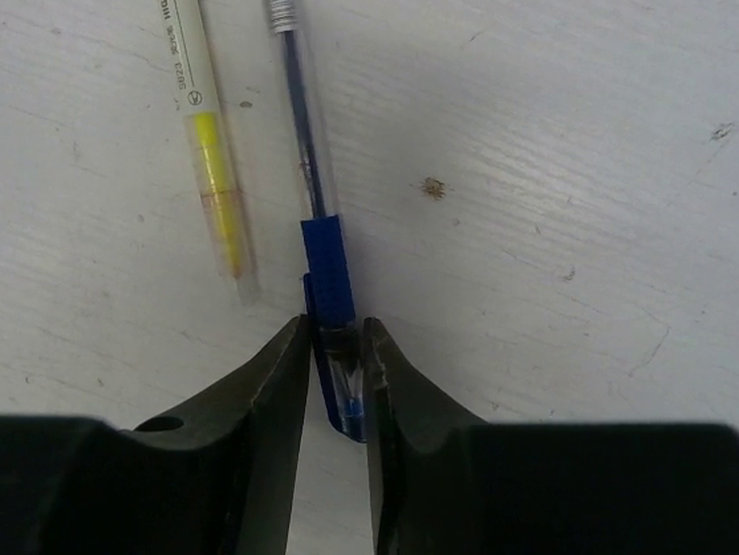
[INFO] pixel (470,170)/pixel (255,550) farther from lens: pixel (470,170)
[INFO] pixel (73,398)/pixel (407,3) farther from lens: pixel (73,398)
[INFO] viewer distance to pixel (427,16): 13.0 cm
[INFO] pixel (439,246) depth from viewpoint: 14.3 cm
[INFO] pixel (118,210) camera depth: 14.8 cm
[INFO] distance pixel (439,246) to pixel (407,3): 6.3 cm
